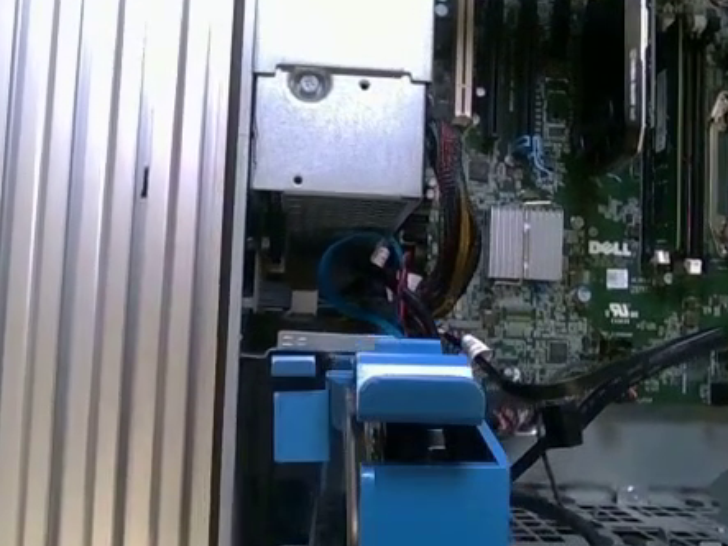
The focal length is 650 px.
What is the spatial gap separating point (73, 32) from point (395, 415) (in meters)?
0.39

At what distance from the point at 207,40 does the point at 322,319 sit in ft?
0.70

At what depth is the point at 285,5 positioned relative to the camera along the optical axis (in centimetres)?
24.1

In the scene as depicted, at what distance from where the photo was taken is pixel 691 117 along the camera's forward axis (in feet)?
1.32

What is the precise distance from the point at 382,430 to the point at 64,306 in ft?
1.09

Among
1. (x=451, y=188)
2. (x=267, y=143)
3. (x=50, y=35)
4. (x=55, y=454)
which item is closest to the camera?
(x=267, y=143)

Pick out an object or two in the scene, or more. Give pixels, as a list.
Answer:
- loose cables (378, 268)

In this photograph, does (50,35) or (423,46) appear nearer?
(423,46)

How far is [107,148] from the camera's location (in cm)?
39.6

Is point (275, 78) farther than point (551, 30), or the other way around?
point (551, 30)

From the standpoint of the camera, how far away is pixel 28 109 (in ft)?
1.29

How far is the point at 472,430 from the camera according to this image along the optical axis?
0.362 feet

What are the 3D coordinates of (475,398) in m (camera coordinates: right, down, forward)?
(0.018, 0.020, 0.103)

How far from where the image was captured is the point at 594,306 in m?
0.39

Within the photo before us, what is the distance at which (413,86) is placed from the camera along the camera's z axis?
0.801 ft

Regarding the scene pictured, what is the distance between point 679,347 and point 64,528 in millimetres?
341

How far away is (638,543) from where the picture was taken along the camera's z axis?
0.31 meters

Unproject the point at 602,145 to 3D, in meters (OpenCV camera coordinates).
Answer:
(0.125, -0.067, 0.352)
